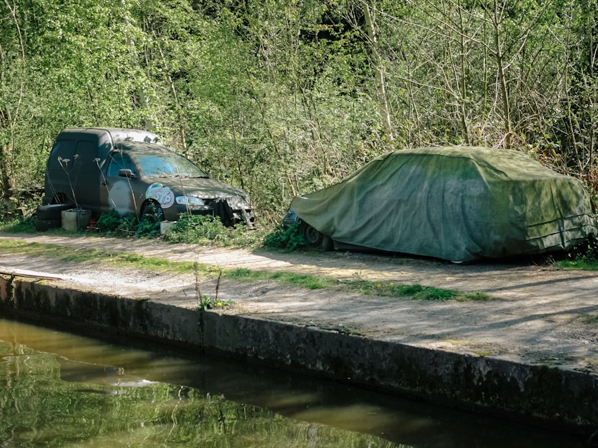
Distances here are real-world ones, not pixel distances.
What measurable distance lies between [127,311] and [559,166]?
7.45 meters

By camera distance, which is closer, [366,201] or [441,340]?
[441,340]

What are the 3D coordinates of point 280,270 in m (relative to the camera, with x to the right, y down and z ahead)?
(-0.26, 0.63, 10.51)

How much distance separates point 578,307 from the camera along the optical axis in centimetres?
760

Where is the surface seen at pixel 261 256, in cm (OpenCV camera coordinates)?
(-57, 50, 1180)

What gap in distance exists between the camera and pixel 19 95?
18.1 metres

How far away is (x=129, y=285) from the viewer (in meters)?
9.60

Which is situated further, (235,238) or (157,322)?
(235,238)

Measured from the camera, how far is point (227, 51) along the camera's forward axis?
17670 mm

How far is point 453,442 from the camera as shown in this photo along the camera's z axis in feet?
17.9

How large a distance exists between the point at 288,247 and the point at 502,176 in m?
3.66

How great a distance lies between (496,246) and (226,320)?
4.13 meters

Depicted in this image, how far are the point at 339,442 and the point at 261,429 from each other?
666 millimetres

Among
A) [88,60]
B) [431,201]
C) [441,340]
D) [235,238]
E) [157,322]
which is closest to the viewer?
[441,340]

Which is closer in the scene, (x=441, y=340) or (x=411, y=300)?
(x=441, y=340)

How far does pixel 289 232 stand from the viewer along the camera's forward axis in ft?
41.0

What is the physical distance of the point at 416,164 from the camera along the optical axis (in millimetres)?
11080

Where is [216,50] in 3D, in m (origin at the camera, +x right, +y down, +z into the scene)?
(-1.94, -4.11, 18.36)

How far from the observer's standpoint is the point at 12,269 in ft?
35.0

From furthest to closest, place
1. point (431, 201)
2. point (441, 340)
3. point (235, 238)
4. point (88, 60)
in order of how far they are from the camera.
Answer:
point (88, 60) > point (235, 238) > point (431, 201) > point (441, 340)

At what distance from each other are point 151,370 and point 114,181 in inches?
322

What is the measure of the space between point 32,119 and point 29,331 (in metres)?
10.5

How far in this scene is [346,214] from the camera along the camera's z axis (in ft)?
38.4
